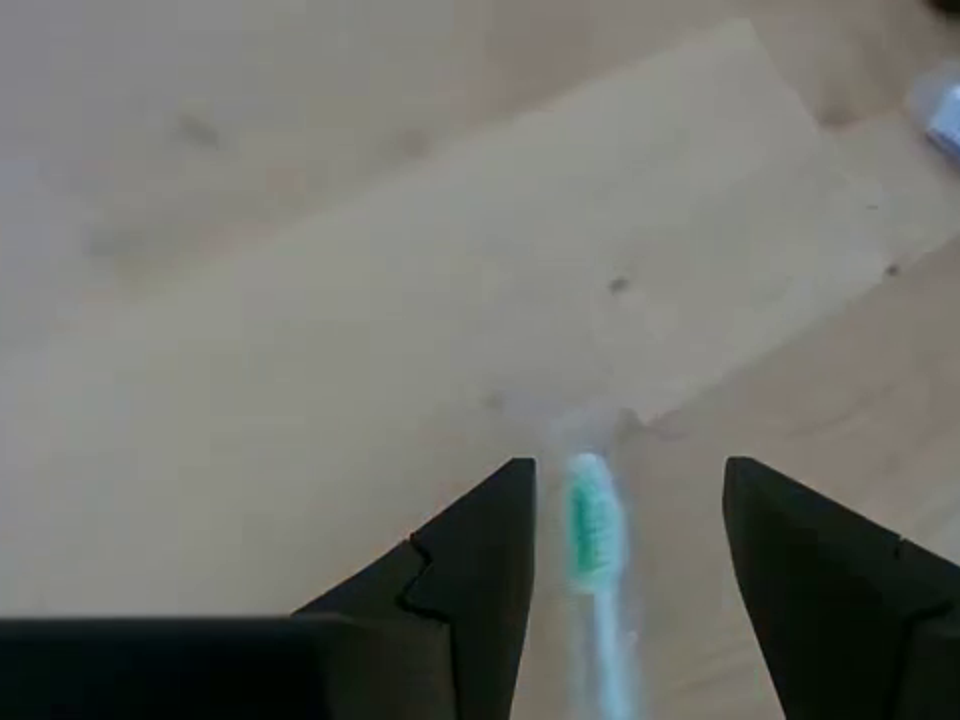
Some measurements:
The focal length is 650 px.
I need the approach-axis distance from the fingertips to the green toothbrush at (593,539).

Close to 3.7 cm.

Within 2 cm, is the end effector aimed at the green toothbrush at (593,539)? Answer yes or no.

no

